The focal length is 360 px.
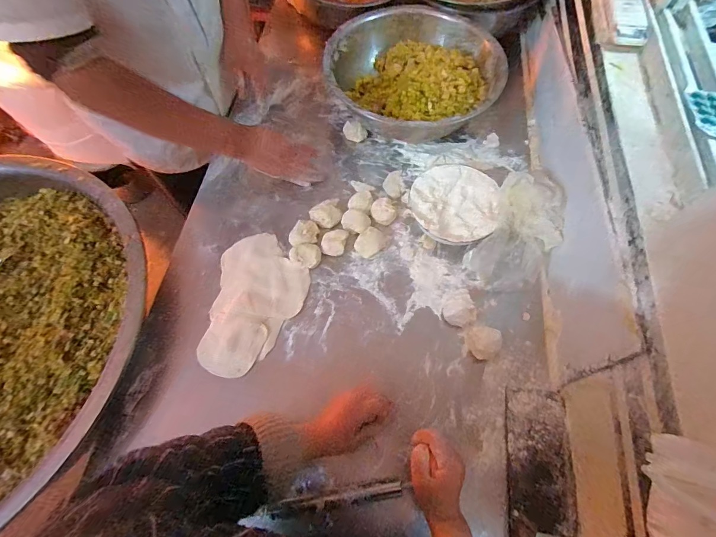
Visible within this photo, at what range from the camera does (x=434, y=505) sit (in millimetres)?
441

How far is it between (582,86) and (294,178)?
0.576 metres

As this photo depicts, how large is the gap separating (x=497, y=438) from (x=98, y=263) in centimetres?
75.6

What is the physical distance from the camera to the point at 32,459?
0.557m

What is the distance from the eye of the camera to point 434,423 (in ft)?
1.831

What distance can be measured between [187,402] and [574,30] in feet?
3.340

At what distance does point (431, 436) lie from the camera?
1.563 feet

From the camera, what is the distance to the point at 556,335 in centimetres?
60.8

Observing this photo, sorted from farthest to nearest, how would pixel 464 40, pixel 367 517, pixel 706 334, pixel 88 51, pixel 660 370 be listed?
1. pixel 464 40
2. pixel 88 51
3. pixel 367 517
4. pixel 660 370
5. pixel 706 334

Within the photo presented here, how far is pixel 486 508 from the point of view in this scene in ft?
1.683

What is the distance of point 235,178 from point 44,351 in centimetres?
45.3

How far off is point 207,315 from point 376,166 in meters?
0.469

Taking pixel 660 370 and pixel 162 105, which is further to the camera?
pixel 162 105

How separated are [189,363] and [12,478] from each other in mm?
322

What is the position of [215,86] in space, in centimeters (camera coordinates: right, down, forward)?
(-30.6, -39.1, 77.1)

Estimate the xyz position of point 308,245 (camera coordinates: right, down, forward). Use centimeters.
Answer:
(-9.5, -4.5, 68.7)

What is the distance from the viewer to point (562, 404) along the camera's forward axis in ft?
1.869

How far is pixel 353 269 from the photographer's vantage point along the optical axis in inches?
26.73

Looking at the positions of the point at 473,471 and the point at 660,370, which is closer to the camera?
the point at 660,370

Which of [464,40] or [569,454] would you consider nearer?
[569,454]

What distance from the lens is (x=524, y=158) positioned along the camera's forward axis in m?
0.795

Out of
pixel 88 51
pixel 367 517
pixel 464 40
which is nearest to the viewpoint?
pixel 367 517

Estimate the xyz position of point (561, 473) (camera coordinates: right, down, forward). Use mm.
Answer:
(299, 301, 528)
